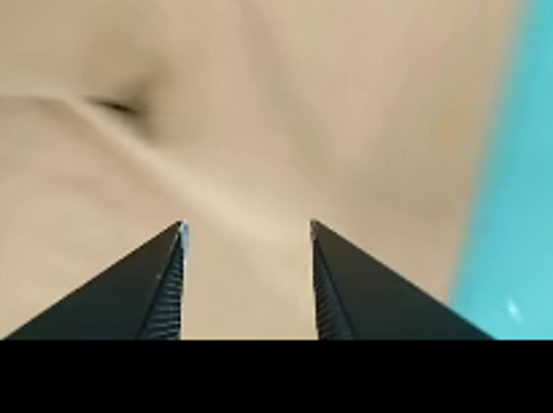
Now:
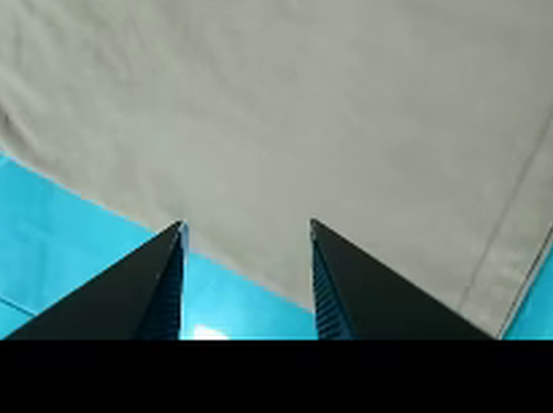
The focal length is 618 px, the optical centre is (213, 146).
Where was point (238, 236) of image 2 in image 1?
out of view
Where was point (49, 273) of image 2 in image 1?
out of view
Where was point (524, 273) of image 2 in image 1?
out of view
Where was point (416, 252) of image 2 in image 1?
out of view
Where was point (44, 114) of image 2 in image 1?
out of view
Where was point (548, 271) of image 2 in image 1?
out of view
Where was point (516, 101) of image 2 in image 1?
out of view
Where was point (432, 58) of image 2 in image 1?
out of view
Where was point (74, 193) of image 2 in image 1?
out of view
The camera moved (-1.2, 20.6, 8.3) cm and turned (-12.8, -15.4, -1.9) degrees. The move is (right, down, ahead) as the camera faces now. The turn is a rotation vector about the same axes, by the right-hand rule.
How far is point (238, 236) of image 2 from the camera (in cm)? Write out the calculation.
In image 1: out of view, so can't triangulate
Depth by eye ≈ 35.2 cm
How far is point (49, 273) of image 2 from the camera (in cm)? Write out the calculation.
In image 1: out of view, so can't triangulate
Depth by eye ≈ 42.7 cm
